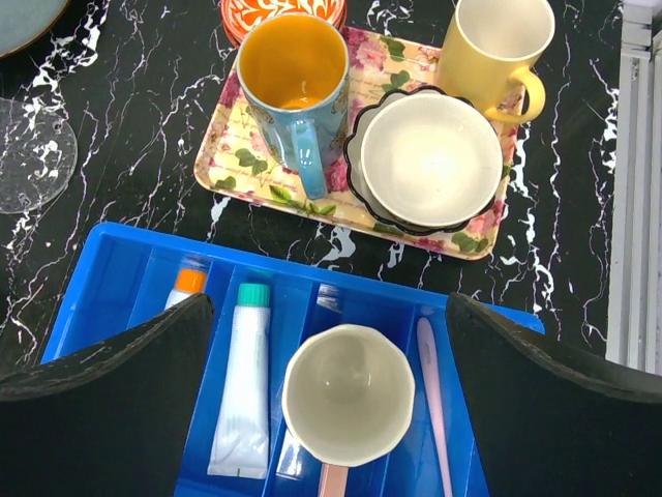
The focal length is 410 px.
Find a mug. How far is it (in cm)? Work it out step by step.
Location: (293, 59)
Opposite edges: (250, 105), (347, 107)
Apparent size = √((347 - 250)² + (107 - 105)²) = 97 px
True size ≈ 7.4 cm
Distance from the camera = focal length · true size / apparent size = 410 · 7.4 / 97 = 31.3 cm
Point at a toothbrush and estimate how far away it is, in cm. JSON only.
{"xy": [424, 330], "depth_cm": 35.7}
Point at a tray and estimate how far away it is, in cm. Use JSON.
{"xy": [122, 280], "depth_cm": 34.6}
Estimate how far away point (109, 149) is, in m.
0.414
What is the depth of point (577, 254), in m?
0.389
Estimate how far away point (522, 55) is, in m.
0.344
